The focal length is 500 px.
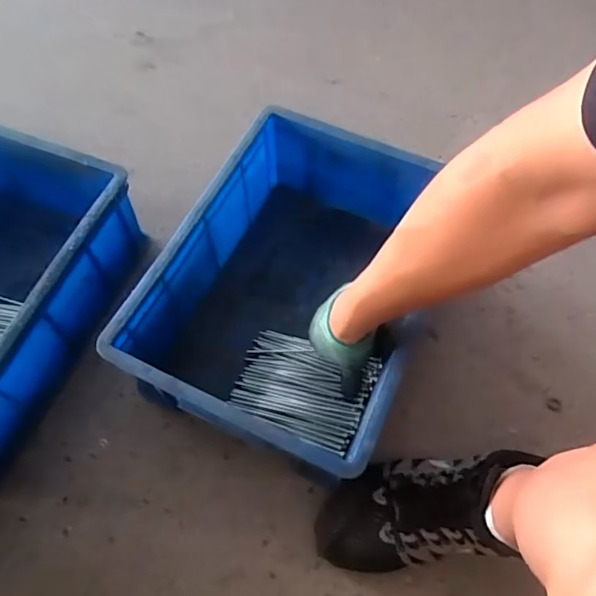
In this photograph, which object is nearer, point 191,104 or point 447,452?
point 447,452

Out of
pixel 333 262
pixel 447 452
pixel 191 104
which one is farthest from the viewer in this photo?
pixel 191 104

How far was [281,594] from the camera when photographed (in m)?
0.552

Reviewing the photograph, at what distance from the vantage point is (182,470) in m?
0.588

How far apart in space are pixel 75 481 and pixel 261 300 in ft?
1.036

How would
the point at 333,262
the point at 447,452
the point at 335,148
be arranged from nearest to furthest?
1. the point at 447,452
2. the point at 335,148
3. the point at 333,262

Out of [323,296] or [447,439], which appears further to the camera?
[323,296]

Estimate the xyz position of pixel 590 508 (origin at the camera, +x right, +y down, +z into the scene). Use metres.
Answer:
(0.128, 0.092, 0.219)

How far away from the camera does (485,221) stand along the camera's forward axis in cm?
34.0

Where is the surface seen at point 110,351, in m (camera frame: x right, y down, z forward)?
(-0.193, 0.055, 0.518)

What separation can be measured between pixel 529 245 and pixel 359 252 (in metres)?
0.429

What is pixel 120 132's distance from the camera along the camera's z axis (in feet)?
2.738

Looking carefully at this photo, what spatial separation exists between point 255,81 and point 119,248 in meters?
0.402

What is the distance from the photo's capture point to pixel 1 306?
2.279ft

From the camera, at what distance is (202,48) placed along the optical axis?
98.2 cm

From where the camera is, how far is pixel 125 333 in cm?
53.7

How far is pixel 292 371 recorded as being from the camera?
0.656 meters

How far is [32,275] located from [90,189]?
0.156 m

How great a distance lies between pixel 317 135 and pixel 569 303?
0.425 m

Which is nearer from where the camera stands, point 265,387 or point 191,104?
point 265,387

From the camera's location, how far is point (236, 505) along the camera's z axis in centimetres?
58.4

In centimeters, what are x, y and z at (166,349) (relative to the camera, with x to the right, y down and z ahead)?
(-15.2, 6.0, 58.4)

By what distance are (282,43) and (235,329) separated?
72.2cm
